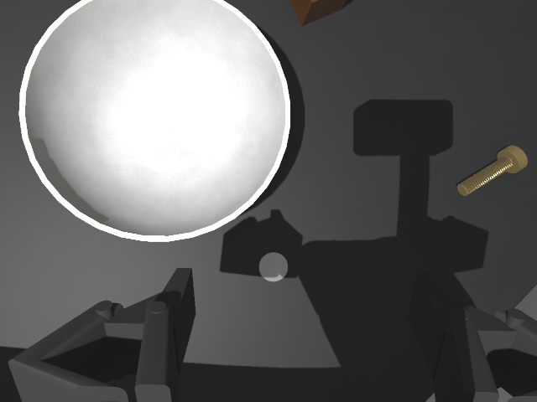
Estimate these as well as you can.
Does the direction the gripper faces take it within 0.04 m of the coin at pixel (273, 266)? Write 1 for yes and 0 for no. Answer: 0
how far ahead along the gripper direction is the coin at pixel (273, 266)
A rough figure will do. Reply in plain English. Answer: Estimated 0.12 m.
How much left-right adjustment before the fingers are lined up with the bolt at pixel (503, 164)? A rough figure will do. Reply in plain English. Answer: About 0.15 m to the right, I think.
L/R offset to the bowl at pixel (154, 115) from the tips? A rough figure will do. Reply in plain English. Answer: It comes to 0.09 m to the left.
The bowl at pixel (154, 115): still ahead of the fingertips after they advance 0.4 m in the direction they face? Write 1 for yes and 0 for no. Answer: 0
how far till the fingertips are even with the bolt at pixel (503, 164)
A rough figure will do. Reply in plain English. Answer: Estimated 0.17 m.
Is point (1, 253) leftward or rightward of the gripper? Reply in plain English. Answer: Point (1, 253)? left.
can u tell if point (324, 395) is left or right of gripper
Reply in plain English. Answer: From what I can see, right.
